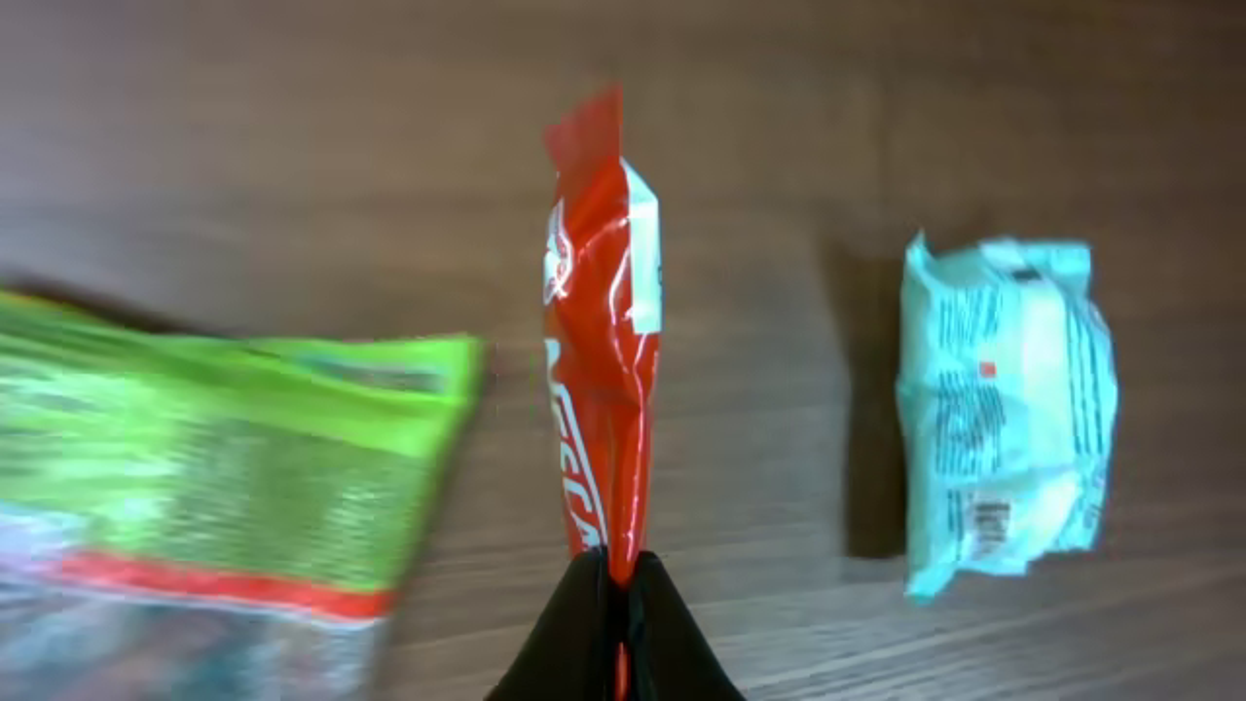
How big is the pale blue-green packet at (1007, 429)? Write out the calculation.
Physical size ≈ 12.3 cm
Endpoints: (1007, 240), (1007, 573)
Size in pixels = 573 − 240 = 333 px
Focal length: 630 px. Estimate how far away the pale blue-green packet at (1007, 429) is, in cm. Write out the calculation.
Distance = focal length × physical size ÷ size in pixels = 630 × 12.3 ÷ 333 = 23.3 cm
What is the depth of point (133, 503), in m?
0.160
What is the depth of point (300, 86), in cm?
19.5
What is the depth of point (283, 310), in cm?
19.2
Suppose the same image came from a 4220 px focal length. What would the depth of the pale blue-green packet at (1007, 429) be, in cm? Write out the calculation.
Distance = focal length × physical size ÷ size in pixels = 4220 × 12.3 ÷ 333 = 155.9 cm
